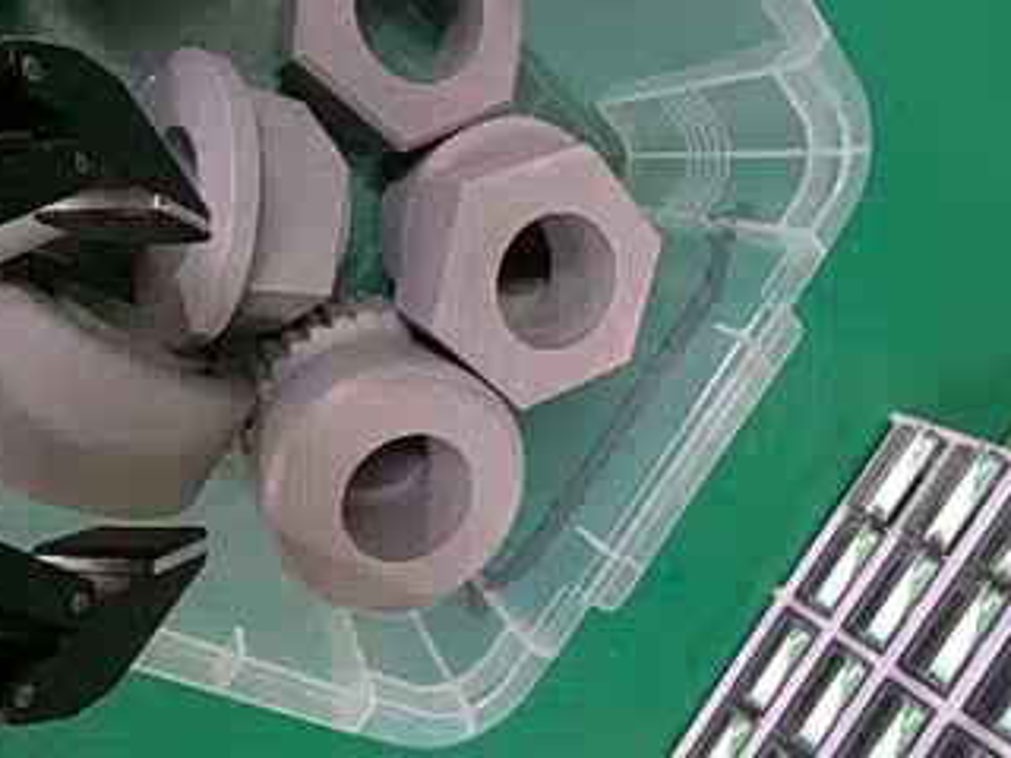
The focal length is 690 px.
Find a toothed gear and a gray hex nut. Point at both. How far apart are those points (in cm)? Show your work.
Toothed gear: pixel (349, 320), depth ≈ 26.8 cm
Gray hex nut: pixel (532, 257), depth ≈ 29.9 cm
Offset in the image plane ≈ 7.9 cm
Depth offset = 29.9 - 26.8 = 3.1 cm
Distance = √(offset in the image plane² + depth offset²) = √(7.9² + 3.1²) = 8.5 cm
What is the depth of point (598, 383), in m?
0.301
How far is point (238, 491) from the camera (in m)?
0.283
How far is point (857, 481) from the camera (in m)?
0.510
